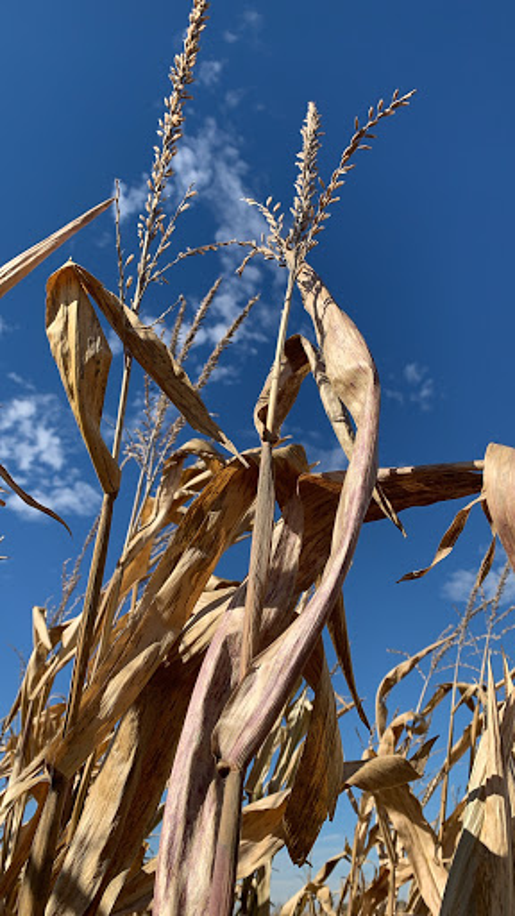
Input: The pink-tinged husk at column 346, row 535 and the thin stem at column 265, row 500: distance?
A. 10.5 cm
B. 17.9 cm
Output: A
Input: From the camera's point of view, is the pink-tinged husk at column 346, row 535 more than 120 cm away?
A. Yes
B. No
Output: B
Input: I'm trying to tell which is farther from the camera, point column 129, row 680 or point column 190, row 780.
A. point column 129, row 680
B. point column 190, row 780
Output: A
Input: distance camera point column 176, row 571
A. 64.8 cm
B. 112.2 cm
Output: B
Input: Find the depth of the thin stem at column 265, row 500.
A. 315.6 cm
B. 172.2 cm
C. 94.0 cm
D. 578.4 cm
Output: C
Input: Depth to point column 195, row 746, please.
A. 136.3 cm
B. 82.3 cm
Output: B
